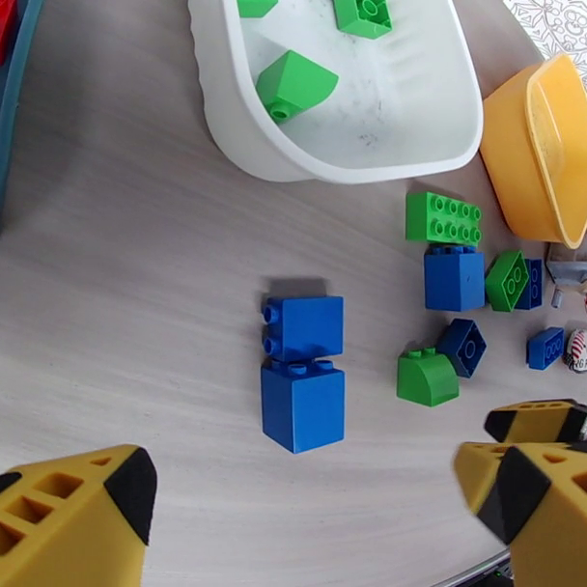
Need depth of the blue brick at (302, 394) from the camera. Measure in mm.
Estimated at 190 mm.

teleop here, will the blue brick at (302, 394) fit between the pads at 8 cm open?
yes

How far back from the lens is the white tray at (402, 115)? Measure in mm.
About 255 mm.

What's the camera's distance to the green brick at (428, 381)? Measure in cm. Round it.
Depth: 25 cm.

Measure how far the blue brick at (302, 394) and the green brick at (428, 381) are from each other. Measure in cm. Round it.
Looks like 10 cm.

